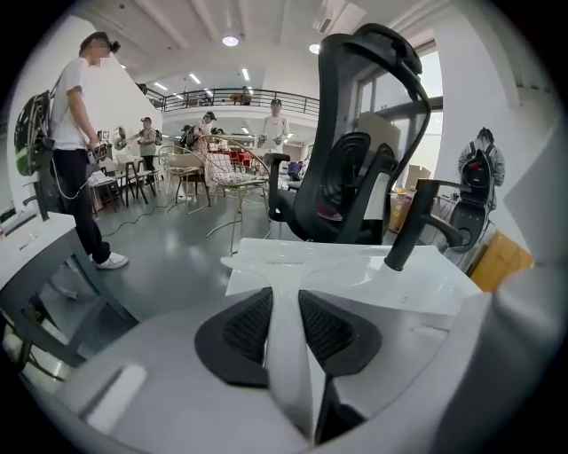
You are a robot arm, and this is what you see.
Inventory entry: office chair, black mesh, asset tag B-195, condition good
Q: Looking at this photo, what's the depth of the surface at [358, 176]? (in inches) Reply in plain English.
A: It's roughly 15.3 inches from the lens.
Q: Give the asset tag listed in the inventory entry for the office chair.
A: B-195
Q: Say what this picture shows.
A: A fisheye view from a gripper shows a bright indoor room with a black office chair close by, several people standing around, and tables and chairs further back.
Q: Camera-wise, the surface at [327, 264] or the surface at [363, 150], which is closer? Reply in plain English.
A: That's the surface at [327, 264].
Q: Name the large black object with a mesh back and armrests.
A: It is an office chair.
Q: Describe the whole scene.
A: The wide-angle view shows a spacious room with white walls, a grey floor and a railed upper level at the back. A black mesh office chair stands near a white surface, with the gripper's two dark fingertips in front. Several people are standing around the room, some wearing caps and backpacks, among other chairs and tables.
